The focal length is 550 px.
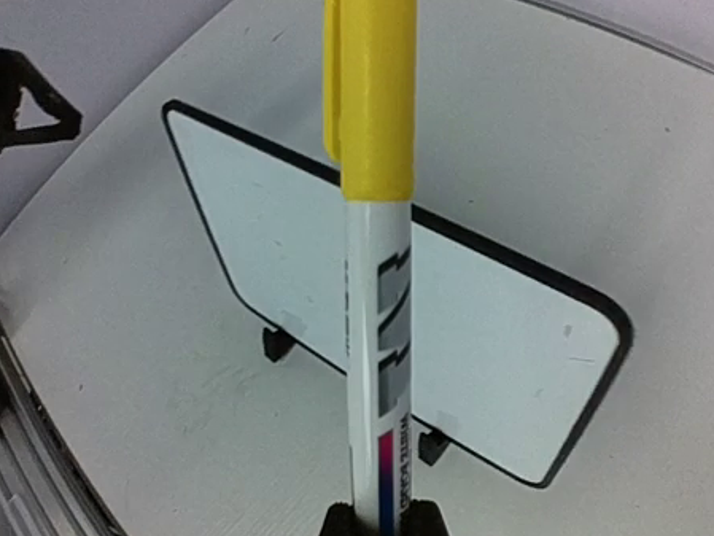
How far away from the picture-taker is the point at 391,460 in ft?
0.286

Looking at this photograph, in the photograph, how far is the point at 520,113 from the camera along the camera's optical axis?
1.664 feet

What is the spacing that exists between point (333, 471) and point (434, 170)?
0.283 meters

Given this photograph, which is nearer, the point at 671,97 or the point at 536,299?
the point at 536,299

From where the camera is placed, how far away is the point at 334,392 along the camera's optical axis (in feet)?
1.428

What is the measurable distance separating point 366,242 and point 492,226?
397mm

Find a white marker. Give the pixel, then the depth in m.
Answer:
(374, 180), 0.080 m

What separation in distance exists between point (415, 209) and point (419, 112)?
13.44 inches

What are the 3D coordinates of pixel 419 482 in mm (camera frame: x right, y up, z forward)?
(45, -159, 383)

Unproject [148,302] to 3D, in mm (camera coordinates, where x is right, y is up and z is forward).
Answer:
(-212, -37, 531)

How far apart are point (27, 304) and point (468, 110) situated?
557mm

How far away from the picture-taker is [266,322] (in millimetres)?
482

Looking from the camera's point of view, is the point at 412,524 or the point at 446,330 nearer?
the point at 412,524

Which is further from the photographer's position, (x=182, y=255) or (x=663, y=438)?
(x=182, y=255)

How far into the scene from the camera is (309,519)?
0.394 m

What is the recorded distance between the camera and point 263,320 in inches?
18.26

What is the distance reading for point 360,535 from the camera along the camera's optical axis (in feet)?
0.256

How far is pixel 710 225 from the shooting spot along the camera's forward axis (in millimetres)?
401
